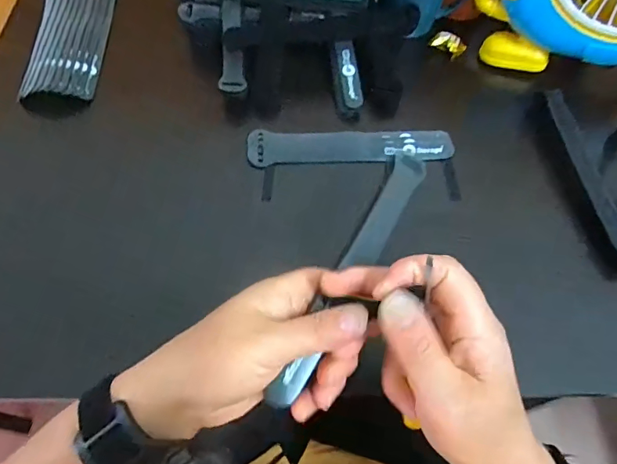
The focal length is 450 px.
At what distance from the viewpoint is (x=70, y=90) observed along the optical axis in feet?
1.52

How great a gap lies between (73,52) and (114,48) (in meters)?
0.04

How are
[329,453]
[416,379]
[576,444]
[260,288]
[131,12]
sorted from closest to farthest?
1. [416,379]
2. [260,288]
3. [329,453]
4. [131,12]
5. [576,444]

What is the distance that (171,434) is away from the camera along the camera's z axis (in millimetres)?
248

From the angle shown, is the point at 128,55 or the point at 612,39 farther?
the point at 128,55

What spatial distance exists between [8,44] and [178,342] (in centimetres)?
44.2

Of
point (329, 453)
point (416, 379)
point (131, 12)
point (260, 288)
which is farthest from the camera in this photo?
point (131, 12)

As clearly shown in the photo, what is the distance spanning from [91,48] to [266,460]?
0.46 m

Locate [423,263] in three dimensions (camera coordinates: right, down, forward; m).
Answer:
(0.061, 0.017, 0.239)

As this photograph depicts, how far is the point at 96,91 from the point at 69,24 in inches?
4.02

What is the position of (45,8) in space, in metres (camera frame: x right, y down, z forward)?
(-0.307, -0.260, 0.526)

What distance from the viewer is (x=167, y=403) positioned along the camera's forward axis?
0.25m

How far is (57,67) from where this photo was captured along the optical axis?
47.3cm

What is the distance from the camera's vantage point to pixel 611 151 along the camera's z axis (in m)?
0.47

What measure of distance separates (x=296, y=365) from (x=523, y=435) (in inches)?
5.01

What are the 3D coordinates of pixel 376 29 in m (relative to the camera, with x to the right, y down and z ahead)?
(0.072, -0.216, 0.483)

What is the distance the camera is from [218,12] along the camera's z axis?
482 millimetres

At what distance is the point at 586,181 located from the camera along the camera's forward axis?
41.7cm

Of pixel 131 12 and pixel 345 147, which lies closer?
pixel 345 147

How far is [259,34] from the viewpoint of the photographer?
0.48m

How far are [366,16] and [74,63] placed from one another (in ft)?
1.03

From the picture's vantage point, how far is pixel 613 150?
46.6 cm

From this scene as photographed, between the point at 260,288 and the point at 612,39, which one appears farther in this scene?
the point at 612,39
